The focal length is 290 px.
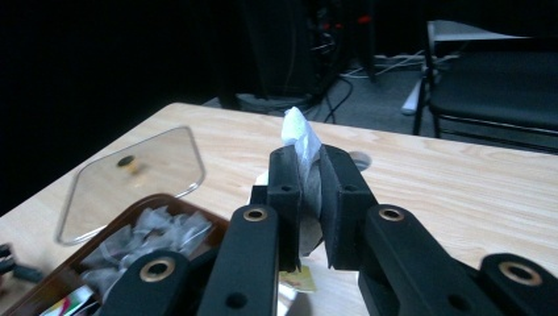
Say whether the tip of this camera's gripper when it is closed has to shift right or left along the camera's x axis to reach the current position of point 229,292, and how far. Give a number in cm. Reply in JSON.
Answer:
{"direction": "left", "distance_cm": 1.7}

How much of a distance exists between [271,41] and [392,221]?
5.419ft

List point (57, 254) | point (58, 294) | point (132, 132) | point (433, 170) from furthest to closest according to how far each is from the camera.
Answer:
1. point (132, 132)
2. point (57, 254)
3. point (433, 170)
4. point (58, 294)

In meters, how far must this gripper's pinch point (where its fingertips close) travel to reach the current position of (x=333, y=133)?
0.393

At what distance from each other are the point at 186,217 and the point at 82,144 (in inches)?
38.34

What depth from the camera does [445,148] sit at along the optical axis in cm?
40.3

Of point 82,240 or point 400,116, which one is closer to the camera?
point 82,240

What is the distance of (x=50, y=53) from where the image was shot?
3.215 feet

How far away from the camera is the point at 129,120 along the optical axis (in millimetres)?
1253

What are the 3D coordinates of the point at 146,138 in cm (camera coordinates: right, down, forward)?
(-29.8, -4.2, 64.5)

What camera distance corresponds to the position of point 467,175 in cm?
35.6

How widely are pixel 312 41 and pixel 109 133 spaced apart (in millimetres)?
1184

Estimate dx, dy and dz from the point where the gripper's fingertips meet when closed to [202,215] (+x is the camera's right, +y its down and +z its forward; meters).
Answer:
(-0.096, 0.059, 0.213)

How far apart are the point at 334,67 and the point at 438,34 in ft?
2.011

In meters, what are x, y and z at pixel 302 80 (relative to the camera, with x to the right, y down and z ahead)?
(0.140, -0.457, 1.706)

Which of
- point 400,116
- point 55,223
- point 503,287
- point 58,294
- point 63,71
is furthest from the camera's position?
point 400,116

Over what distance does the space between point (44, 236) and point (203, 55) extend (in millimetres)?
1331

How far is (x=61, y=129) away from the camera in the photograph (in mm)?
1017

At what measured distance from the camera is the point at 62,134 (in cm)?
102.0

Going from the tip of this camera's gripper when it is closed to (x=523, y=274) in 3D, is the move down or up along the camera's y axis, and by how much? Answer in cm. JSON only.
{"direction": "down", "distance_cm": 1.7}

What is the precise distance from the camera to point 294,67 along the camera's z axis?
1.667 m

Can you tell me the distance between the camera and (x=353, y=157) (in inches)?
17.11

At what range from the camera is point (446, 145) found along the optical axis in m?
0.407

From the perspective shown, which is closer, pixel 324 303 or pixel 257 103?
pixel 324 303

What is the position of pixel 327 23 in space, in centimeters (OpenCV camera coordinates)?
(30.7, -85.4, 180.8)

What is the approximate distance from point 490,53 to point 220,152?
95.0 cm

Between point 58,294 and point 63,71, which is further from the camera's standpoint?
point 63,71
